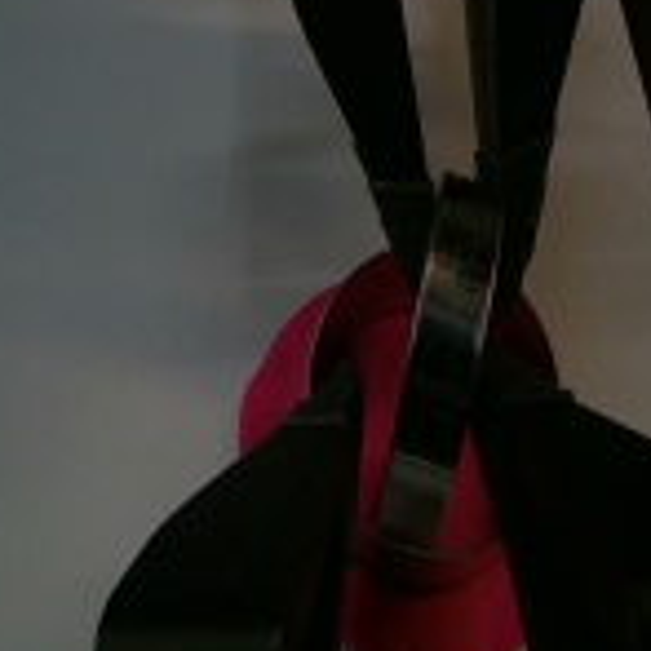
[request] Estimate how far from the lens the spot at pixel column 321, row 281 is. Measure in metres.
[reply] Roughly 0.184 m.
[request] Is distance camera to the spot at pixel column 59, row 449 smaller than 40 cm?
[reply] Yep.
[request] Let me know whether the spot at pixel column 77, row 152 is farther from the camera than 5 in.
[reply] Yep.
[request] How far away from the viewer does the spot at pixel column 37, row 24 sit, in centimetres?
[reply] Roughly 21.1 cm.
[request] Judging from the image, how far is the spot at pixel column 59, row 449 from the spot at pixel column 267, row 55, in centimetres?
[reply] Roughly 10.0 cm.
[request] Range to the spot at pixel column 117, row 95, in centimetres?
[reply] Roughly 20.3 cm.
